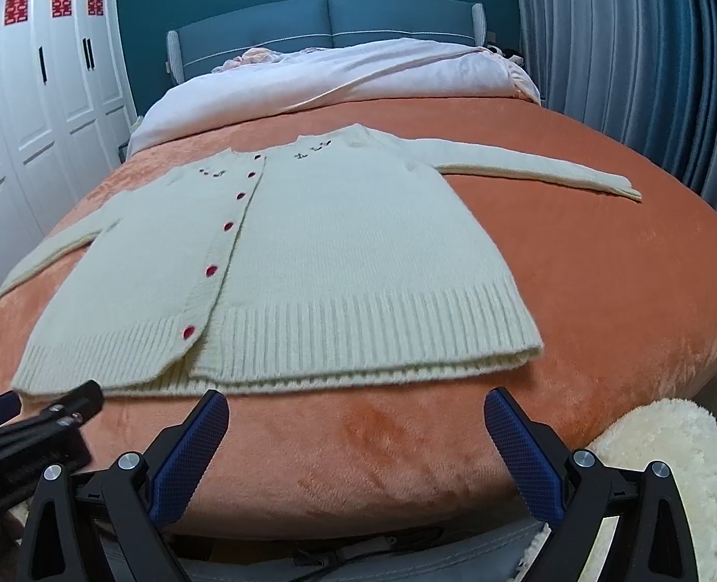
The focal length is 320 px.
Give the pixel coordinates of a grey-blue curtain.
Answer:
[638,62]

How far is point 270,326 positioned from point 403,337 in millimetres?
95

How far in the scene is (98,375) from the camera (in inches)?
7.61

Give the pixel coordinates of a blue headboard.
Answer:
(325, 26)

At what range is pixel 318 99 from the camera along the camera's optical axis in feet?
3.106

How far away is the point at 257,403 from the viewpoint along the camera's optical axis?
0.599 feet

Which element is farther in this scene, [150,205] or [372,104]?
[372,104]

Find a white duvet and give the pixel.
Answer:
[355, 78]

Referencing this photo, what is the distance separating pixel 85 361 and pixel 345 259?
10.25 inches

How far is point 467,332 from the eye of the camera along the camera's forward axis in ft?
0.668

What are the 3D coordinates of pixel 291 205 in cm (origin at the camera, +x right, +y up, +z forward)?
(-8.0, 10.3, 36.6)

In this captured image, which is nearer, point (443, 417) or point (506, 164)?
point (443, 417)

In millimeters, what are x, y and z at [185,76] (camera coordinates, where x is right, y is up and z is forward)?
(-1031, 1312, 1394)

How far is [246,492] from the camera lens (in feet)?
0.477

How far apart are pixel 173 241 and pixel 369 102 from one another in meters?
0.895

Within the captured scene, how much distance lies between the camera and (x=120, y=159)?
4.888ft

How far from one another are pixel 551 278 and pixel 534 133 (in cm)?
65.6

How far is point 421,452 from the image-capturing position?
157 mm

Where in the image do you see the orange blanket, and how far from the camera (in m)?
[612, 278], 0.246 m

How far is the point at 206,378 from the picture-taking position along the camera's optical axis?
0.643ft

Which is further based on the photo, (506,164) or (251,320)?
(506,164)
